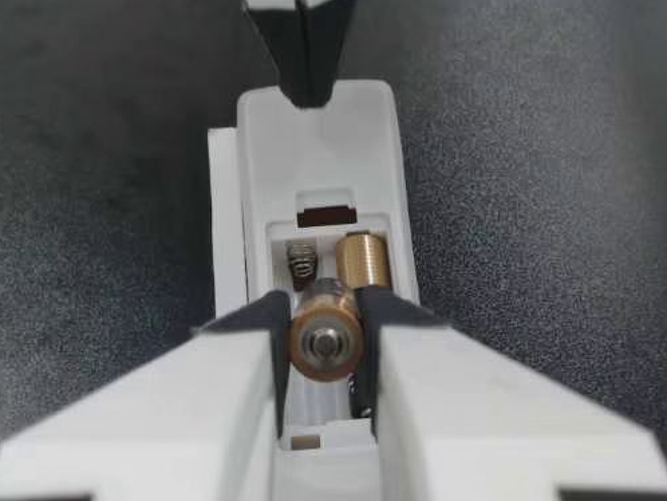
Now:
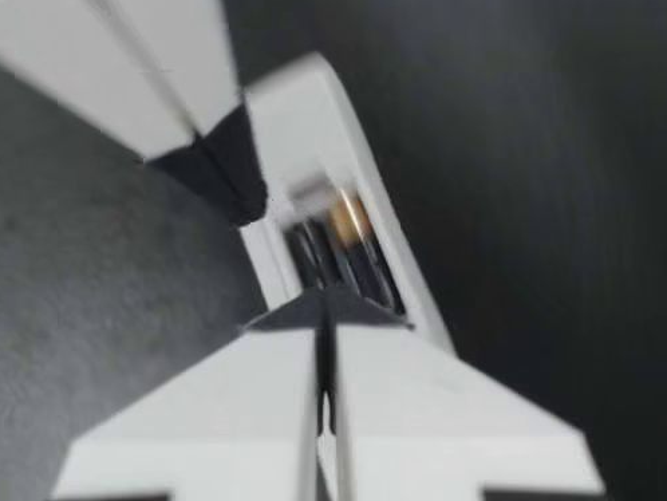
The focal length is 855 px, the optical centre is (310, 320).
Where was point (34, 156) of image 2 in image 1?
out of view
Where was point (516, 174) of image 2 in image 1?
[565, 290]
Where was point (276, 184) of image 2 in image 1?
[286, 190]
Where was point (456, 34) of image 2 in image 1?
[539, 109]
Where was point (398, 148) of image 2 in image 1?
[435, 208]
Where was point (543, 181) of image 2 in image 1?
[594, 309]
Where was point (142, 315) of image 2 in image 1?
[49, 289]
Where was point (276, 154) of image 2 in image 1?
[298, 156]
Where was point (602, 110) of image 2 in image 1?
out of view
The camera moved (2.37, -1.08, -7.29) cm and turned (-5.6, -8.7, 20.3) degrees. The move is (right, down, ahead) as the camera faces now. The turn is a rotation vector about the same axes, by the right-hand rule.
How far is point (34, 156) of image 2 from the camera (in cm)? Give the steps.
In image 1: out of view, so can't triangulate
Depth: about 36.5 cm
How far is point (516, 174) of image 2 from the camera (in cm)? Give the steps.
In image 1: (565, 290)
Lens distortion: small
Corrected for the turn = (565, 290) rotated by (5.6, 8.7, -20.3) degrees = (672, 86)
Shift in x = 672 - 516 = 156 px
Pixels from centre = 672 - 310 = 362 px
Depth = (focal length * move right - pixels from centre * move ahead) / shift = (855 * 2.37 - 362 * (-7.29)) / 156 = (2026.35 - (-2638.98)) / 156 = 4665.33 / 156 = 29.9 cm
